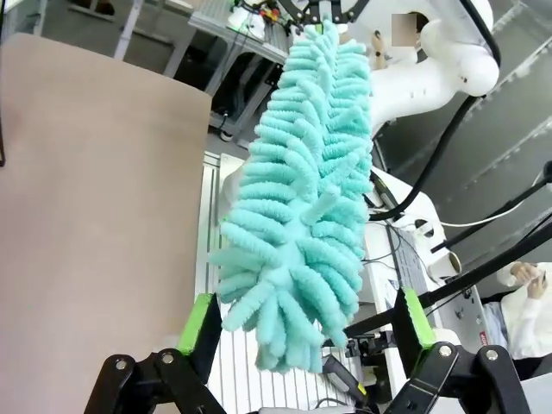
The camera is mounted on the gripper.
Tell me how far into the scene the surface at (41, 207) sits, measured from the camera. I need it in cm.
Around 40 cm.
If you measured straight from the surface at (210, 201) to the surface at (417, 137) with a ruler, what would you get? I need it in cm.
Around 268 cm.
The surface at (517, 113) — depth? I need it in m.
Around 1.84 m.
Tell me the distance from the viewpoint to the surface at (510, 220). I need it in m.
Around 1.93 m.
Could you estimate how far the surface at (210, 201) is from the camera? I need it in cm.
Around 73 cm.
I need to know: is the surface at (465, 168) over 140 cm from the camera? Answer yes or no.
Yes.
